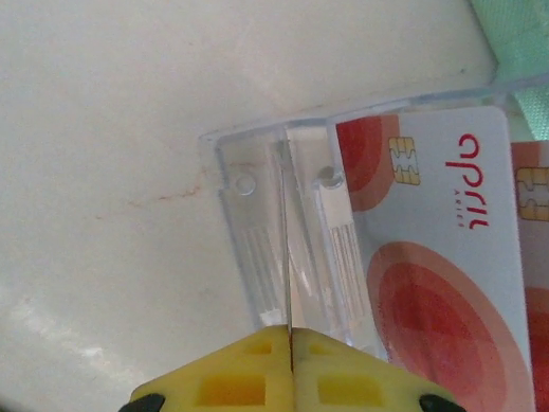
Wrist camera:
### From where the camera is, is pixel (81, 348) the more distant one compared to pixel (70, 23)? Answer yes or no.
yes

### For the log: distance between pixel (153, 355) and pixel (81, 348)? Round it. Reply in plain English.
Estimated: 1 inch.

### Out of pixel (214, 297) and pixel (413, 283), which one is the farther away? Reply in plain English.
It's pixel (214, 297).

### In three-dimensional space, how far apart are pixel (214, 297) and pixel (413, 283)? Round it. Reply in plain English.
About 3 inches.

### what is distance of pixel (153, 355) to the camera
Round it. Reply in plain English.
The camera is 6 inches from pixel (153, 355).

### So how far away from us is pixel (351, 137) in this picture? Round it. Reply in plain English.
It's about 5 inches away.

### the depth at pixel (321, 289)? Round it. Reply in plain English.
6 inches.

